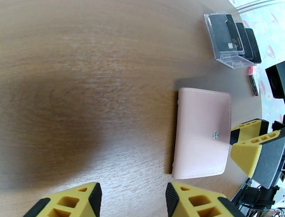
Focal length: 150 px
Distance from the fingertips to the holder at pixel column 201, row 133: 4 inches.
